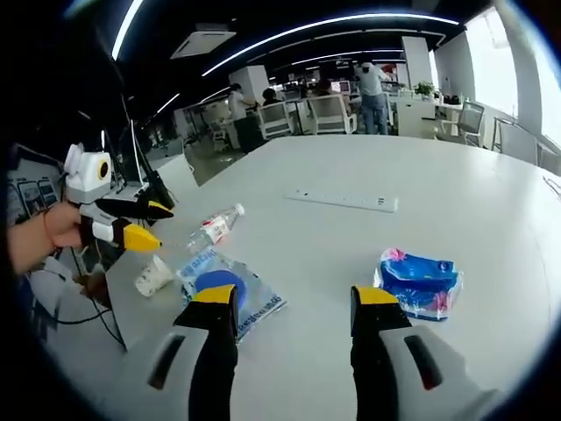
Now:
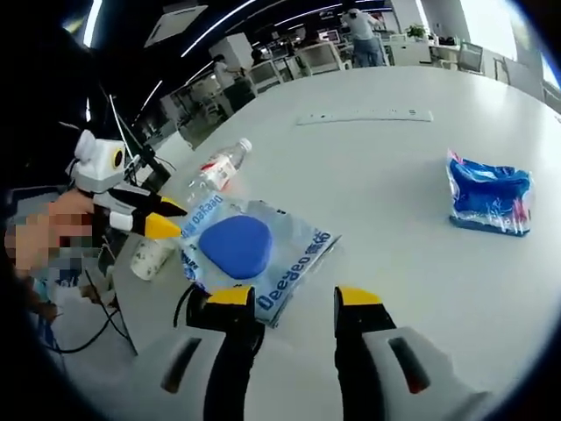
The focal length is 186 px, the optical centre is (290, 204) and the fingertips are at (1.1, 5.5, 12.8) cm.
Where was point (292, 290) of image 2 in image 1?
[250, 327]
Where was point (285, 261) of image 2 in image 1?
[251, 309]
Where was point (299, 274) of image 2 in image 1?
[256, 319]
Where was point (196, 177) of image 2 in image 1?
[197, 229]
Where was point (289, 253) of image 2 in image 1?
[254, 305]
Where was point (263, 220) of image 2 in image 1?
[242, 279]
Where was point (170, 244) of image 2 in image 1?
[170, 275]
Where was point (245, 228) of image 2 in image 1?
[230, 282]
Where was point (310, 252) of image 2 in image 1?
[266, 307]
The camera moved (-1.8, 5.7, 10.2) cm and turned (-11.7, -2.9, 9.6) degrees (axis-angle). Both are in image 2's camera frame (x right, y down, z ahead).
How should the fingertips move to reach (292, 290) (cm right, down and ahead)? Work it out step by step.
In image 1: (250, 327)
Lens distortion: too large to triangulate
Depth ≈ 12.1 cm
Right of the camera ≈ 0.2 cm
Down from the camera ≈ 6.1 cm
From the fingertips = (right, down, depth) - fingertips = (0.2, 6.1, 12.1) - (1.1, 5.5, 12.8) = (-0.9, 0.6, -0.7) cm
Would the fingertips close on that exact spot? yes
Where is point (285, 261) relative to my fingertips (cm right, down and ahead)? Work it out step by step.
In image 1: (251, 309)
Lens distortion: too large to triangulate
Depth ≈ 15.7 cm
Right of the camera ≈ -0.4 cm
Down from the camera ≈ 5.0 cm
From the fingertips = (right, down, depth) - fingertips = (-0.4, 5.0, 15.7) - (1.1, 5.5, 12.8) = (-1.5, -0.5, 2.9) cm
Would the fingertips close on that exact spot? no
